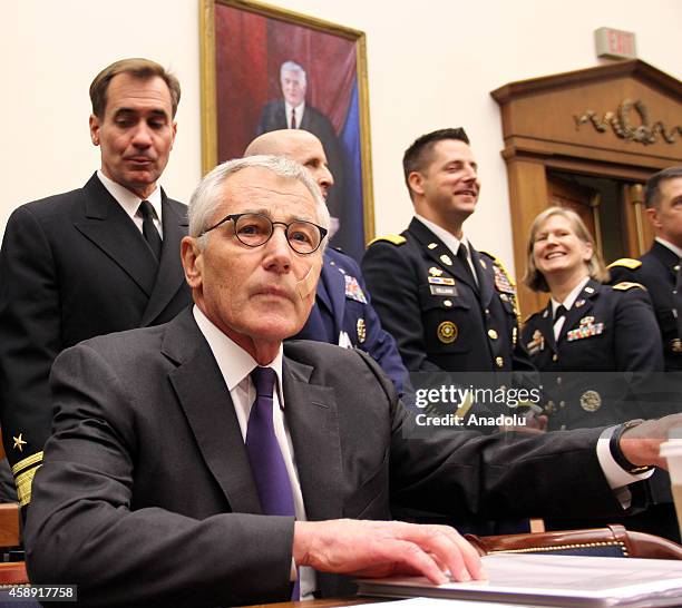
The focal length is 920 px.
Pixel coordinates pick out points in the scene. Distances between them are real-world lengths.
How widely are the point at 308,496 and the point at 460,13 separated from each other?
4.96 metres

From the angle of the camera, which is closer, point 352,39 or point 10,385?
point 10,385

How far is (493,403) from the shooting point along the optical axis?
2334 millimetres

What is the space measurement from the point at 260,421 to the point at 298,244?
12.6 inches

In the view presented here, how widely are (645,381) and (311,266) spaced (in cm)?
155

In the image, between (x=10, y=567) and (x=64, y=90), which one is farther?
(x=64, y=90)

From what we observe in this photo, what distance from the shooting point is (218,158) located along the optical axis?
4652mm

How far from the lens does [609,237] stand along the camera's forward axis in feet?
22.8

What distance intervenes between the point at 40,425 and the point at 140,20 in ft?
9.78

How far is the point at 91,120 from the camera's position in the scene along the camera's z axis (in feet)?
8.39

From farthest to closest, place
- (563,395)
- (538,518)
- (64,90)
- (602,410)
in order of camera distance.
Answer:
(64,90)
(563,395)
(602,410)
(538,518)

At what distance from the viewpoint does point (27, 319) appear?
2.14 metres

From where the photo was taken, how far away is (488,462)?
5.24 feet

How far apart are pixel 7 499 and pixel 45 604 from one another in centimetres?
191

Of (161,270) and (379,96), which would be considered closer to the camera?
(161,270)

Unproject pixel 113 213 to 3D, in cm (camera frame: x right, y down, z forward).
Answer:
(-58, -23, 235)

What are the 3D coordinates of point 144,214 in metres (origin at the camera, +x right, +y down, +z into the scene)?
(-0.51, -0.23, 2.41)

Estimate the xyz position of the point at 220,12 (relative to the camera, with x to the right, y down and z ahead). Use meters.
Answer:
(-0.62, -1.50, 4.77)

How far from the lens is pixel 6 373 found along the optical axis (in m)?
2.12

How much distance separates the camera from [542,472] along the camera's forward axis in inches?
60.7

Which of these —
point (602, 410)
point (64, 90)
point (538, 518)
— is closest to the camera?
point (538, 518)

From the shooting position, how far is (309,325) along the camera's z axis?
252cm

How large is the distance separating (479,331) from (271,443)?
1.87 metres
